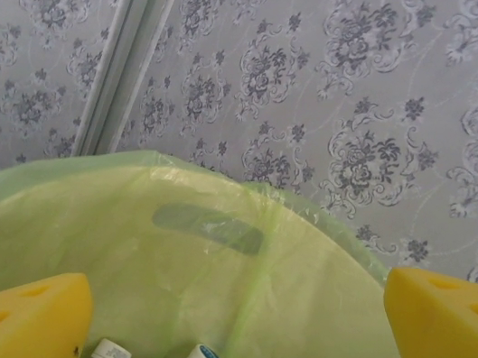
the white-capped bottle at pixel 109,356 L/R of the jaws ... left
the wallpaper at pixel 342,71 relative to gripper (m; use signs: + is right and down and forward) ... +0.076, -0.018, +0.180
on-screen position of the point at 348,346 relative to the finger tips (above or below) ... below
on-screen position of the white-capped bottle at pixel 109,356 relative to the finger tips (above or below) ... below
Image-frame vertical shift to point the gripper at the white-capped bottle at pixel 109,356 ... down
